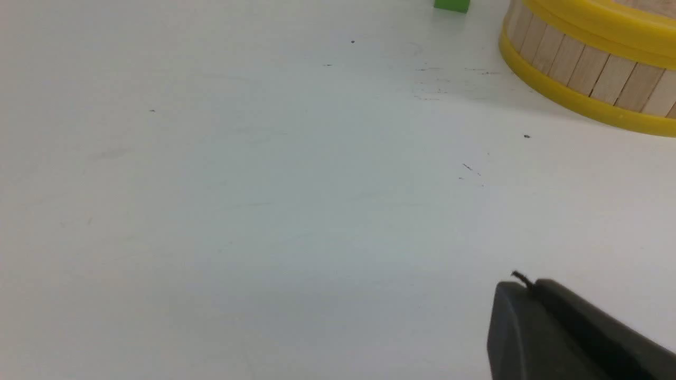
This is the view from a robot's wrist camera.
**Question:** Do you think the steamer basket near (585,68) or point (224,354) is closer to the camera?
**Answer:** point (224,354)

**Question:** How far is point (472,171) from where the picture was taken? (in m) Leave out the unit.
**Answer:** 0.317

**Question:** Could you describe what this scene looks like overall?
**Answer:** Most of the view is a pale, scuffed surface with a few dark marks and scratches. A round item with wooden slats and yellow bands is partly visible at the top right, with a bit of something bright green near the top edge. A dark, pointed part, likely the gripper, pokes in from the bottom right.

**Question:** How far is point (649,26) from me, looking through this camera? (in m) Leave out the unit.
**Answer:** 0.315

**Question:** So how far away from us is point (186,101) in this picture? (in m) Leave out the unit.
**Answer:** 0.355

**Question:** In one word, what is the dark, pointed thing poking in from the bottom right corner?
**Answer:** Gripper

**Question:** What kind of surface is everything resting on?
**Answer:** A pale, scuffed flat surface

